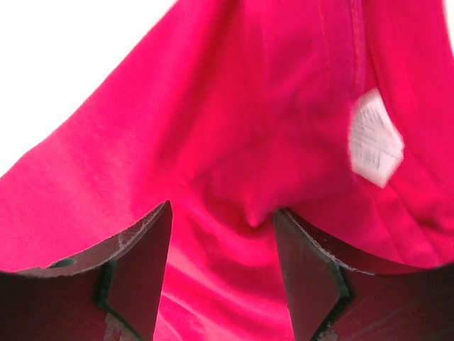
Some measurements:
Distance from the fingertips to the cloth seen at <221, 120>: 47mm.
